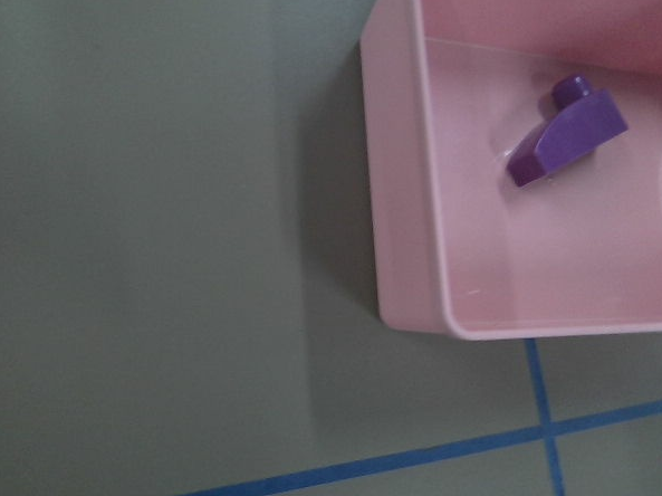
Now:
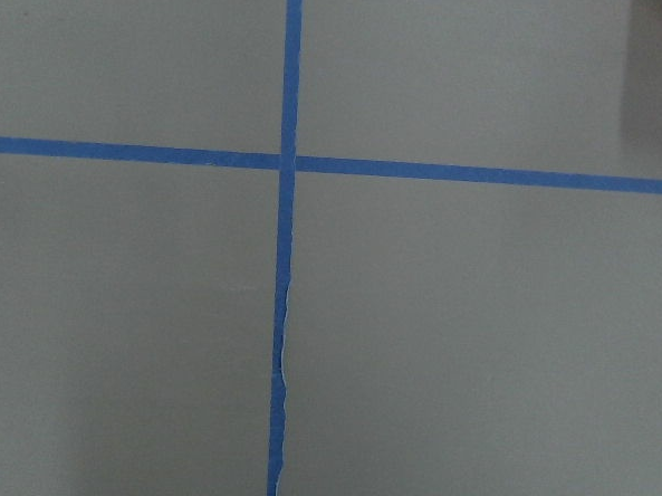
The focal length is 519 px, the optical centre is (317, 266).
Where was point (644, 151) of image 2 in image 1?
[339, 433]
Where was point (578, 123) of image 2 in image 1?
[260, 420]
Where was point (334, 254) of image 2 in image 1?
out of view
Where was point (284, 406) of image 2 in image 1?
out of view
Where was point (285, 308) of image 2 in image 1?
out of view
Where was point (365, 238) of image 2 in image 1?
out of view
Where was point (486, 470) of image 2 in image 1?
out of view
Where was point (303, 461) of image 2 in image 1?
out of view
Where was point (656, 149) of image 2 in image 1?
[352, 427]
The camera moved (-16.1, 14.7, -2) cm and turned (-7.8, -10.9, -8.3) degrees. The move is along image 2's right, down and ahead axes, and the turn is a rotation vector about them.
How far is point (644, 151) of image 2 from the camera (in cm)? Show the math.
Same point in image 1: (339, 433)
Lens distortion: small
Corrected for the turn = (339, 433) rotated by (7.8, 10.9, 8.3) degrees = (418, 369)
Shift in x = 418 - 644 = -226 px
Pixels from centre = 418 - 317 = 101 px
Depth = (focal length * move right - pixels from centre * move ahead) / shift = (519 * (-16.1) - 101 * (-2)) / (-226) = (-8355.9 - (-202)) / (-226) = -8153.9 / (-226) = 36.1 cm
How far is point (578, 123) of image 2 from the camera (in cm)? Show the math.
Same point in image 1: (260, 420)
Lens distortion: small
Corrected for the turn = (260, 420) rotated by (7.8, 10.9, 8.3) degrees = (343, 343)
Shift in x = 343 - 578 = -235 px
Pixels from centre = 343 - 317 = 26 px
Depth = (focal length * move right - pixels from centre * move ahead) / shift = (519 * (-16.1) - 26 * (-2)) / (-235) = (-8355.9 - (-52)) / (-235) = -8303.9 / (-235) = 35.3 cm
